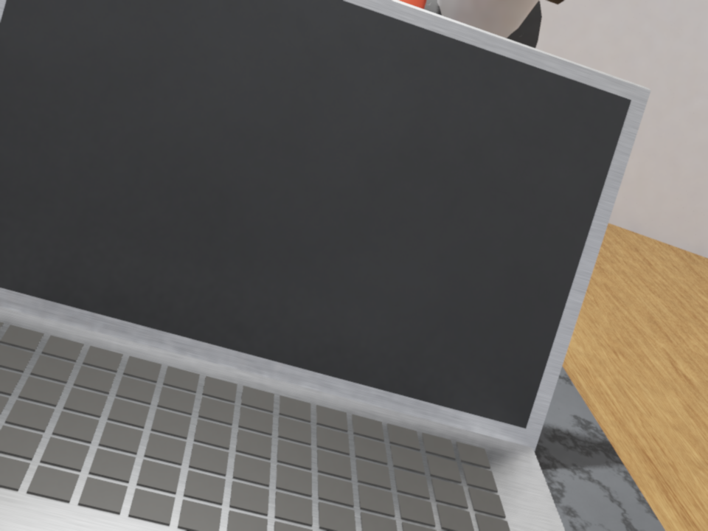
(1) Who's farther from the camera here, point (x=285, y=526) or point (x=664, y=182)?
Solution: point (x=664, y=182)
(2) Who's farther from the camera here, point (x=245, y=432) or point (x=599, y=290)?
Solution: point (x=599, y=290)
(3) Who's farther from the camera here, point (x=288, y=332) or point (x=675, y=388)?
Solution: point (x=675, y=388)
